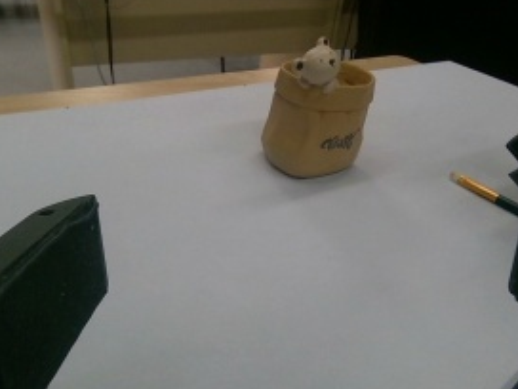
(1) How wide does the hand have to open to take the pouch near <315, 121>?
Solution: 7.6 centimeters.
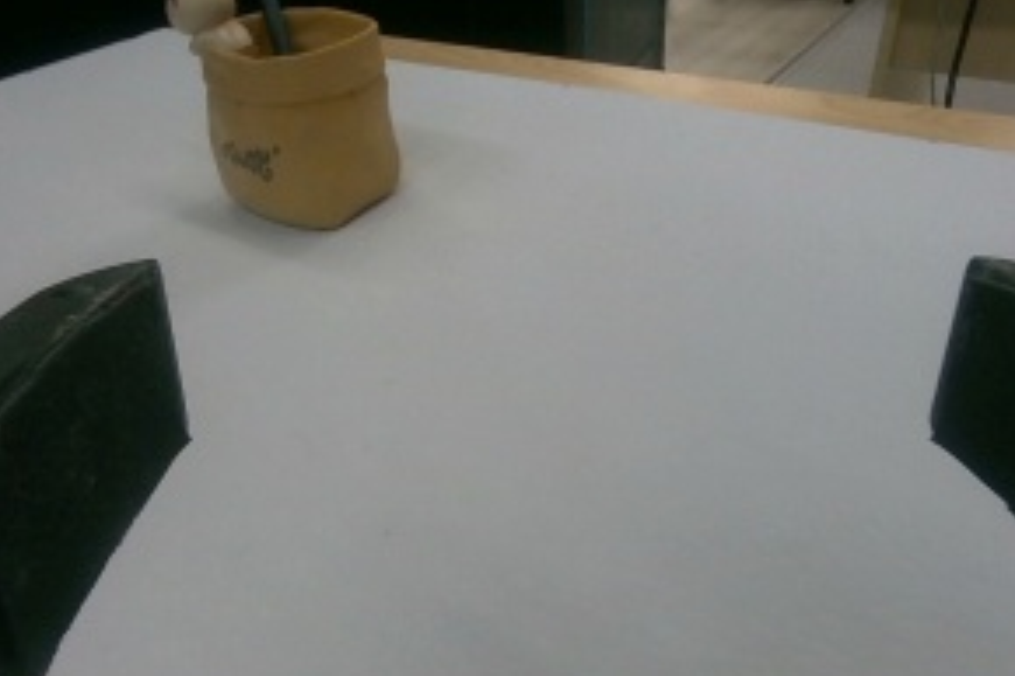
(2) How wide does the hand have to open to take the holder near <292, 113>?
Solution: 7.5 centimeters.
